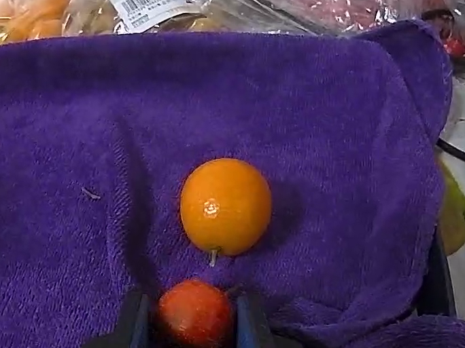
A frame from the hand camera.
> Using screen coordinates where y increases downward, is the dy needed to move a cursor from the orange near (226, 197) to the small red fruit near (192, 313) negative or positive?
positive
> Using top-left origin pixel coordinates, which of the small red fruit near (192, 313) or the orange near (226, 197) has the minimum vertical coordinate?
the orange
